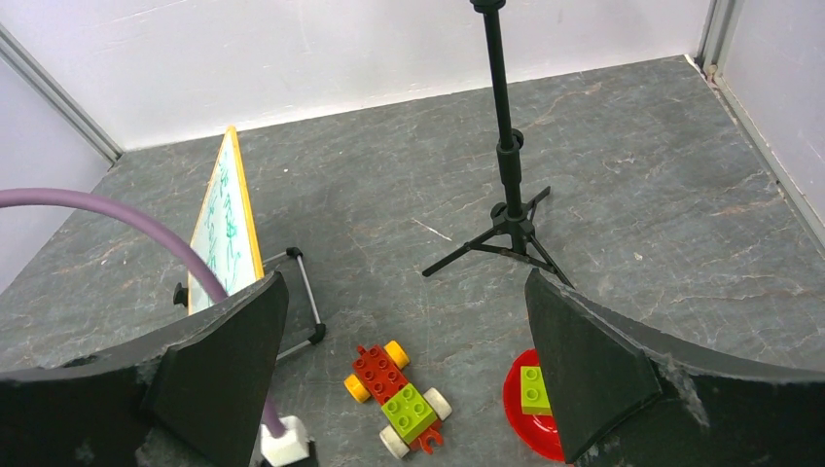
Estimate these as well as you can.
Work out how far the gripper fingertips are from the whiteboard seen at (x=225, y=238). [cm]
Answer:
~32.5 cm
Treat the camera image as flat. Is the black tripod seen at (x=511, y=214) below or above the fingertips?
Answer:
above
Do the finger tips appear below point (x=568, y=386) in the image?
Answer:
no
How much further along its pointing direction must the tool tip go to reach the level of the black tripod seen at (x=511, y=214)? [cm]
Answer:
~19.0 cm
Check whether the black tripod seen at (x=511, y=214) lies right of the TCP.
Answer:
yes
